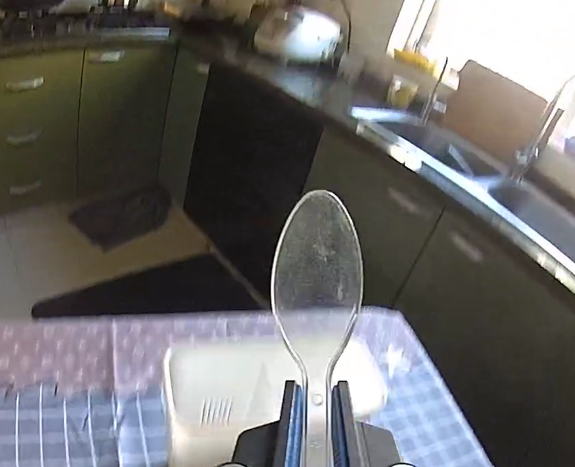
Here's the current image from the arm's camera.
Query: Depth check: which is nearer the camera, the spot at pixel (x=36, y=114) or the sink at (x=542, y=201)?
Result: It's the sink at (x=542, y=201).
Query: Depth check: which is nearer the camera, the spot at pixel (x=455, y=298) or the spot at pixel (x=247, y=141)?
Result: It's the spot at pixel (x=455, y=298).
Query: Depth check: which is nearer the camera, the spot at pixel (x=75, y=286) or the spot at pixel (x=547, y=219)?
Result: It's the spot at pixel (x=547, y=219).
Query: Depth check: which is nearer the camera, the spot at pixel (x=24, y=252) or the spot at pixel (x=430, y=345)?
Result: It's the spot at pixel (x=430, y=345).
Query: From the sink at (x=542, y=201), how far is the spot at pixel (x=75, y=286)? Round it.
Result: About 158 cm, straight-line.
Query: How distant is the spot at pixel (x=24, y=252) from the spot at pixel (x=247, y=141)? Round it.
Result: It comes to 99 cm.
